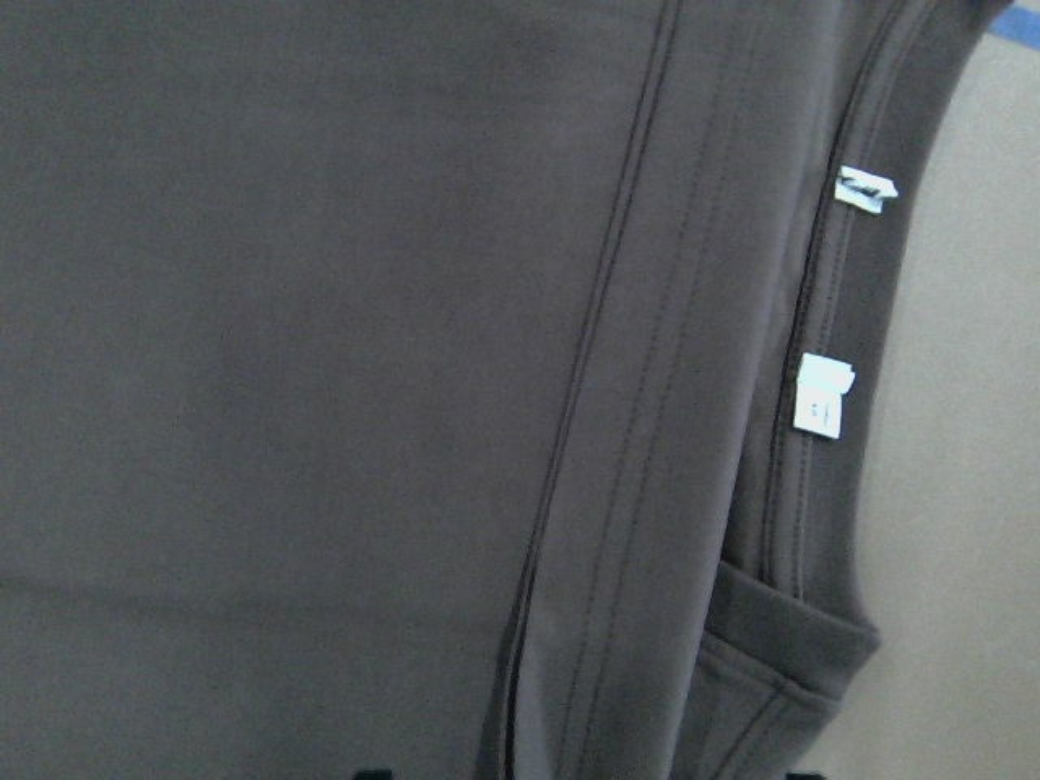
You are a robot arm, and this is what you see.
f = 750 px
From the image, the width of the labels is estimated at 1.2 cm.
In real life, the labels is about 1.9 cm long.
